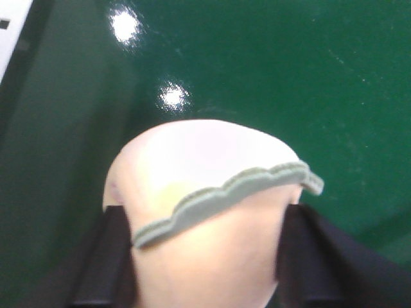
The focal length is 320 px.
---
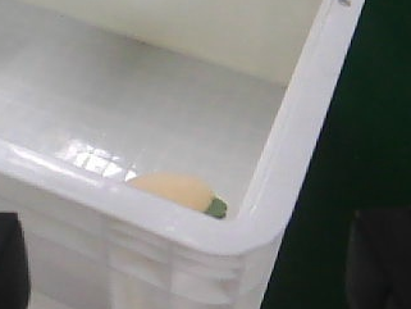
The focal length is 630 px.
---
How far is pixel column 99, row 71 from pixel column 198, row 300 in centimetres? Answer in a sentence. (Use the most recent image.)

Measured in 3D, the distance from pixel column 99, row 71 to pixel column 198, row 300 is 29.1 cm.

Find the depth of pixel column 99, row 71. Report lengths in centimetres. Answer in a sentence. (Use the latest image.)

The distance between the lens and pixel column 99, row 71 is 50.3 cm.

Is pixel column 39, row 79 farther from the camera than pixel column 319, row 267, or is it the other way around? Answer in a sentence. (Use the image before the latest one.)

Looking at pixel column 39, row 79 and pixel column 319, row 267, the one further back is pixel column 39, row 79.

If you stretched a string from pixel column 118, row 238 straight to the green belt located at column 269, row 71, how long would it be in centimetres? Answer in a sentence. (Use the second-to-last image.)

distance from pixel column 118, row 238 to the green belt located at column 269, row 71 is roughly 16.3 cm

